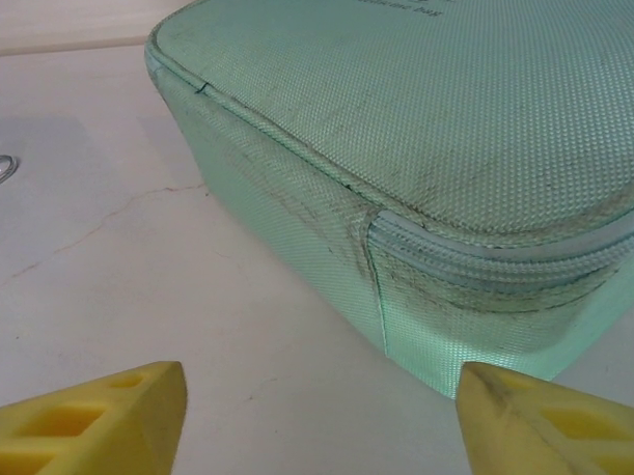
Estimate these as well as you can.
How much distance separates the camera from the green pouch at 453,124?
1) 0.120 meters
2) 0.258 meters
1)
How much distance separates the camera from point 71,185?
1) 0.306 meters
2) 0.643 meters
1)
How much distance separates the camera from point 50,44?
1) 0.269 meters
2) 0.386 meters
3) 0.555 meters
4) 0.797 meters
3)
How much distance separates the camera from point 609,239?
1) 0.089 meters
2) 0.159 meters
1)
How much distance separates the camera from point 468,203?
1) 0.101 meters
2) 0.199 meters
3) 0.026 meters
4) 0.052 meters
1)
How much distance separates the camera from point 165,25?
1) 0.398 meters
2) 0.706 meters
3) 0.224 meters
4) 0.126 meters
3)
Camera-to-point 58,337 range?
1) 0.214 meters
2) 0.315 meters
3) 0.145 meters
1)
